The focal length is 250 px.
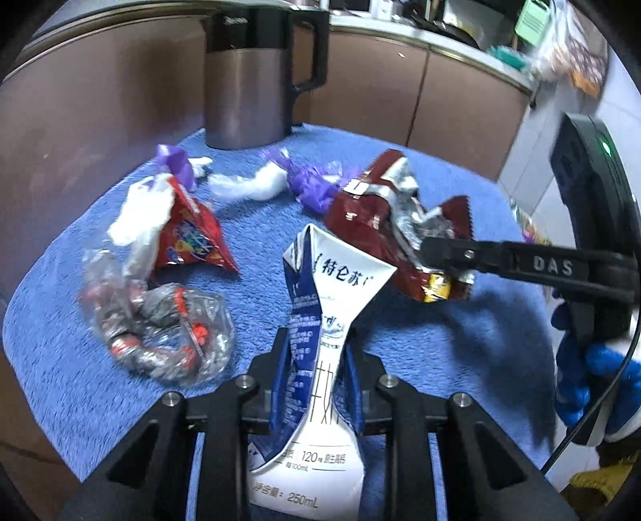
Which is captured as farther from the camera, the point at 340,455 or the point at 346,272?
the point at 346,272

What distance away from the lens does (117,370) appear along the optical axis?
0.12 metres

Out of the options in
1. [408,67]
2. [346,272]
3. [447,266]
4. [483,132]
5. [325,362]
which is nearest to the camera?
[325,362]

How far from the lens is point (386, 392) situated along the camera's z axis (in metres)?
0.07

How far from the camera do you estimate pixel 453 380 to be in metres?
0.14

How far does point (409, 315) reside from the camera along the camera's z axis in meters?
0.17

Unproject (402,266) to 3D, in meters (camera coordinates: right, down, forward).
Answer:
(0.052, -0.002, 0.145)

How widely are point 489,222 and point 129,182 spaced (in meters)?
0.52

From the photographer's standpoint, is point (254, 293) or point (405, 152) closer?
point (254, 293)

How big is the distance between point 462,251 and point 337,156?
26.1 cm

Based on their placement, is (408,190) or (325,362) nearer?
(325,362)

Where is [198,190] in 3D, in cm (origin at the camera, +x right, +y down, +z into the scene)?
(-14.0, -9.3, 25.7)

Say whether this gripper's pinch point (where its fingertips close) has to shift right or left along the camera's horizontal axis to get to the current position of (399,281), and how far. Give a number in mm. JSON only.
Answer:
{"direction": "right", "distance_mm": 50}

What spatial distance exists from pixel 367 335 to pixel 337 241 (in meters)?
0.08

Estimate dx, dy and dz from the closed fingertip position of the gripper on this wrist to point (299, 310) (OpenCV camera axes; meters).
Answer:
(-0.008, -0.016, -0.021)

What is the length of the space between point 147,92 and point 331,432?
1.574 ft

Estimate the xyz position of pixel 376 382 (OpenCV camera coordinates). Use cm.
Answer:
(2.1, 3.9, 7.8)

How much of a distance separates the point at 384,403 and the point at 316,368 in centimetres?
3.1

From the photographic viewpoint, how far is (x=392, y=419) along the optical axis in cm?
6.3

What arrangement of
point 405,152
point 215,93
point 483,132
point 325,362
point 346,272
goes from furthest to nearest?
point 483,132
point 405,152
point 215,93
point 346,272
point 325,362

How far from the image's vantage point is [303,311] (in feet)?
0.35

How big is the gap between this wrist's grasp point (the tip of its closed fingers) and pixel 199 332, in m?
0.07

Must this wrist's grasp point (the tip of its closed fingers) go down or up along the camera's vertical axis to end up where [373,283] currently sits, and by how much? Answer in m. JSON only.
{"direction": "up", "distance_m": 0.028}

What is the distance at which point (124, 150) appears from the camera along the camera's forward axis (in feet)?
0.88

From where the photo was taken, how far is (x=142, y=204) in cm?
13.5

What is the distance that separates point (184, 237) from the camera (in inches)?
6.71

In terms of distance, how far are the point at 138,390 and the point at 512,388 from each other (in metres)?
0.27
